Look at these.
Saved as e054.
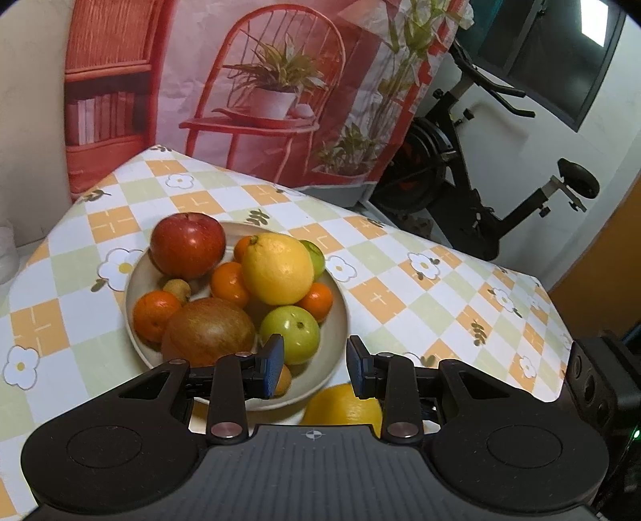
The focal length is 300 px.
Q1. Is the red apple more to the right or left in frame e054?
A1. left

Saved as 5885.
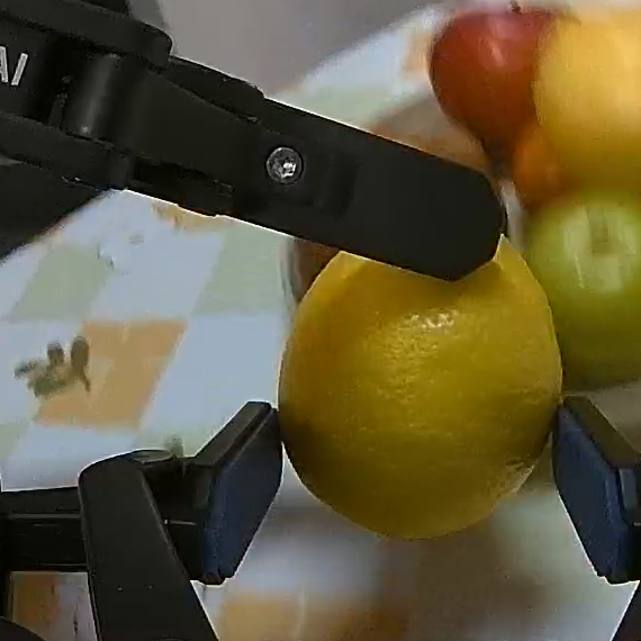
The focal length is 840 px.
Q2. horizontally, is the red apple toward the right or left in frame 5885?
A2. right

